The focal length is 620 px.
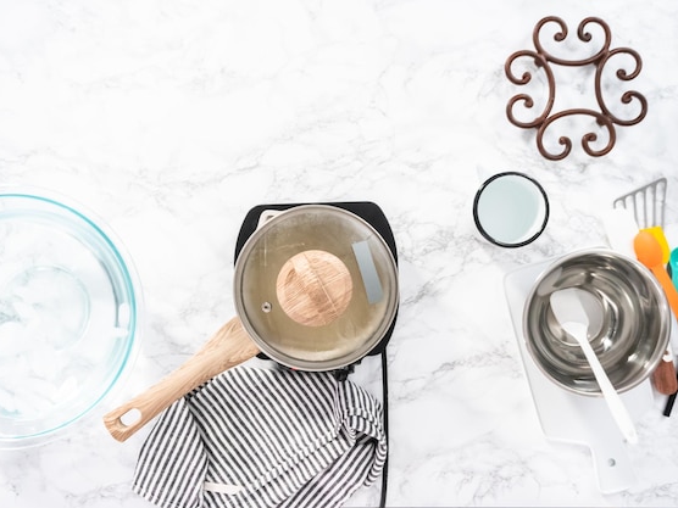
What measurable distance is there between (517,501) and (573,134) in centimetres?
55

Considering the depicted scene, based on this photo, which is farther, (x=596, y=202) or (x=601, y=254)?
(x=596, y=202)

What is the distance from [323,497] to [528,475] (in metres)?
0.31

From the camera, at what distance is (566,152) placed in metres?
0.87

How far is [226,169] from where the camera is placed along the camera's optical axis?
883mm

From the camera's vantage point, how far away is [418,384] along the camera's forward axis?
0.90 metres

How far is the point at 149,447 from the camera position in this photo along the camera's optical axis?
83cm

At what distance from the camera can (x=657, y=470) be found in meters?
0.91

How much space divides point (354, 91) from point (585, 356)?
481 mm

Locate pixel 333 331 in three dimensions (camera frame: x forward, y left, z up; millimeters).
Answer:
(692, 6, -88)

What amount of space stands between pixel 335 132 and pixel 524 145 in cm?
27

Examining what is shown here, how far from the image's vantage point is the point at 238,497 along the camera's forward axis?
85 cm

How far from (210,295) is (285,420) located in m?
0.21

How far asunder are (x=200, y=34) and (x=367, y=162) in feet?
0.99

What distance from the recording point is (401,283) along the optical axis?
35.0 inches

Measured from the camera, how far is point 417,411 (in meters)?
0.90

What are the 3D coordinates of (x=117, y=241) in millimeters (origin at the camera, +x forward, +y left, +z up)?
(818, 295, 16)

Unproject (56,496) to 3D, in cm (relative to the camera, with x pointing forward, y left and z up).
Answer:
(89, 41, -35)

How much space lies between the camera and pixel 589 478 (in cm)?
92
